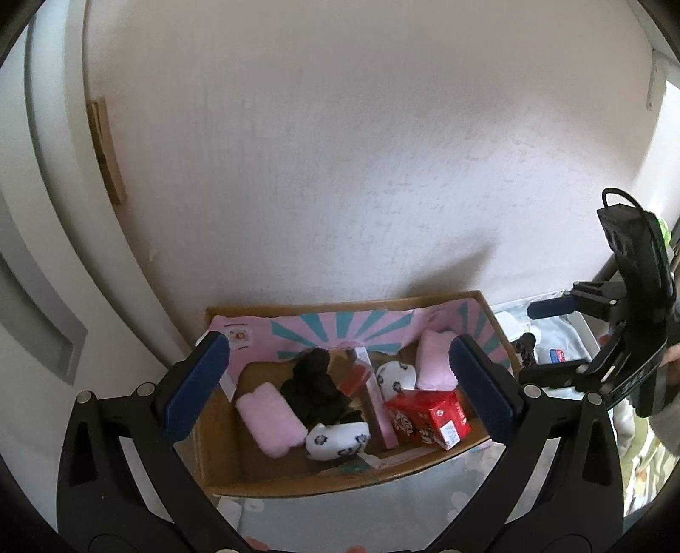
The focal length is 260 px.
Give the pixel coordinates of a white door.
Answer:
(51, 213)

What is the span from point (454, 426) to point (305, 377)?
15.7 cm

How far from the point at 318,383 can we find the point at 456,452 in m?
0.154

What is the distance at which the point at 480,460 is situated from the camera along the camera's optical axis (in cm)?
23.0

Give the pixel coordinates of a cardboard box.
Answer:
(221,459)

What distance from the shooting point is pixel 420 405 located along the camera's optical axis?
19.9cm

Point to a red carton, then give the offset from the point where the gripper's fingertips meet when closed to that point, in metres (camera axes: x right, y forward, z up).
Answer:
[429,413], offset (0.073, 0.051, -0.078)

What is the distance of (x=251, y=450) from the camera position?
0.226m

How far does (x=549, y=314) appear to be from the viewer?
0.189m

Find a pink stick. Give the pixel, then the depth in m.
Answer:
(378, 404), 0.263 m

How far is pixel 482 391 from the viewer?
0.075m

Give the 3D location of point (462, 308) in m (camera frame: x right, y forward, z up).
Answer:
(0.148, 0.292, -0.041)

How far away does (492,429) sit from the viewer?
0.064 m

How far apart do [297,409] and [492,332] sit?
227mm

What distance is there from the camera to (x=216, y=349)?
9.2 centimetres

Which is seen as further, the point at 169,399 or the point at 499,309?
the point at 499,309

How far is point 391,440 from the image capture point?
240 mm

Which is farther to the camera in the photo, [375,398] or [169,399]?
[375,398]

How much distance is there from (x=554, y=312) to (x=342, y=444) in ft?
0.787

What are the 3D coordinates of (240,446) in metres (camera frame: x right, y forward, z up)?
(-0.110, 0.226, -0.188)
